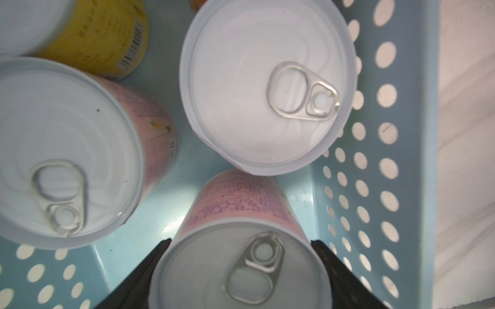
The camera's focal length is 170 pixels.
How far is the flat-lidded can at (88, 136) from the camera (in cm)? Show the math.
True size ≈ 7.0 cm
Edges: (88, 74), (88, 243)
Size in the image = 243 - 74 = 169 px
Distance = focal length * true size / size in the image = 170 * 7.0 / 169 = 7.0 cm
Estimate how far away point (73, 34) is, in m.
0.07
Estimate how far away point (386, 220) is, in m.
0.09
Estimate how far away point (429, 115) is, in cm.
6.1
